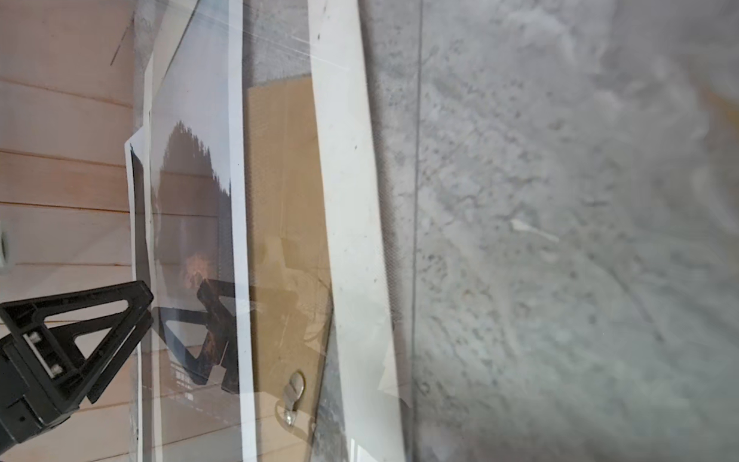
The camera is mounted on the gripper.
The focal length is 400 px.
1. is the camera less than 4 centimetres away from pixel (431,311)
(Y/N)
N.
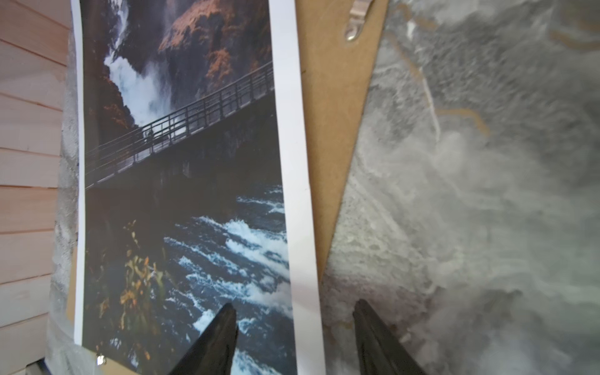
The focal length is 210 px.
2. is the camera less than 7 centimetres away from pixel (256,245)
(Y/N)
N.
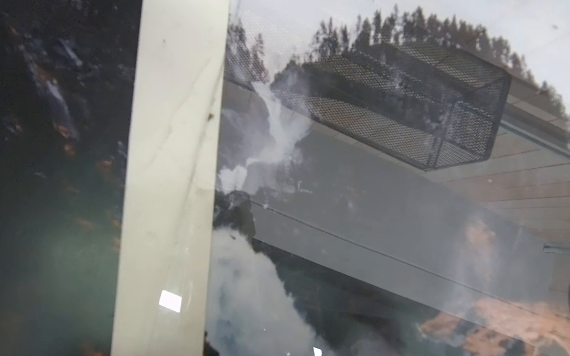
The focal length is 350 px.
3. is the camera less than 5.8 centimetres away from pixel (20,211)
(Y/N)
N.
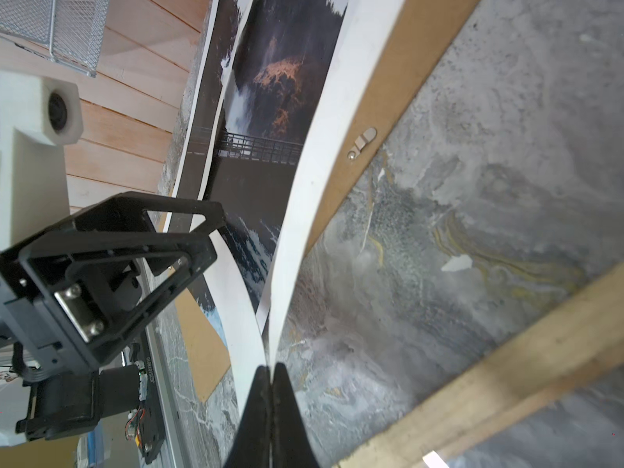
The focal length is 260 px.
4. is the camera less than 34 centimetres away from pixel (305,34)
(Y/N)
Y.
